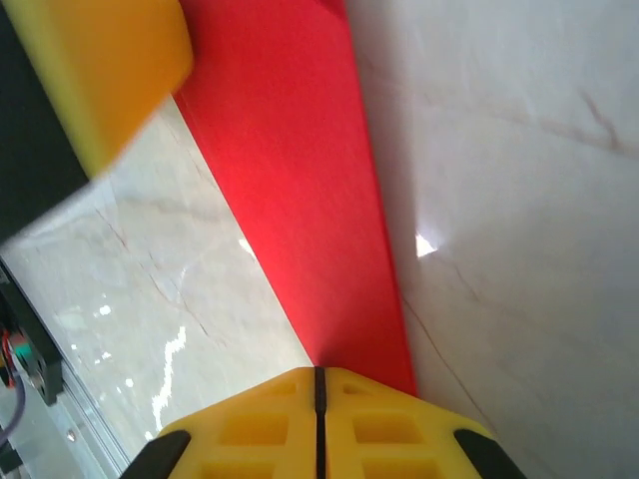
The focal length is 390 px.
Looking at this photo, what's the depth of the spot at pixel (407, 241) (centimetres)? 7
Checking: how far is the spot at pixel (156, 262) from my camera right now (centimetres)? 14
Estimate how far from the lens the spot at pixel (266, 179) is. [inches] 3
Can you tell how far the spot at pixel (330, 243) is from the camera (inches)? 3
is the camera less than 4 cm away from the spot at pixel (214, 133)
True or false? False.
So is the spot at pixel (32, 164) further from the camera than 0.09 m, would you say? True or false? False.
